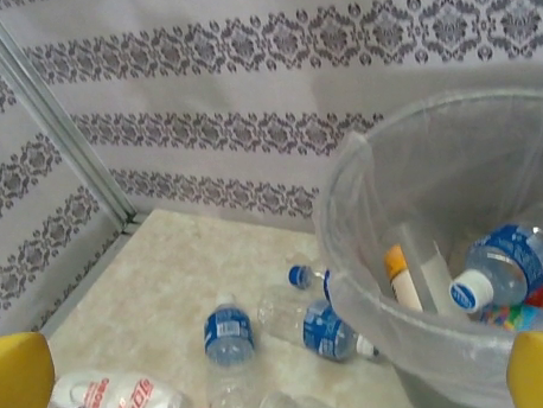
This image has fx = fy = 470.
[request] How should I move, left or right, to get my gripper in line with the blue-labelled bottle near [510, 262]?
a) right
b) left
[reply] a
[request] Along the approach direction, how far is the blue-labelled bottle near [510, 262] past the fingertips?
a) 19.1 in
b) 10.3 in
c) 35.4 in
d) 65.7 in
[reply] b
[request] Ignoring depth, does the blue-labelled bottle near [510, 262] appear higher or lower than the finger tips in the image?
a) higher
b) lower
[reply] a
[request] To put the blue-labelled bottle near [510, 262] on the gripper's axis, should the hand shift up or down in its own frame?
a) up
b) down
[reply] b
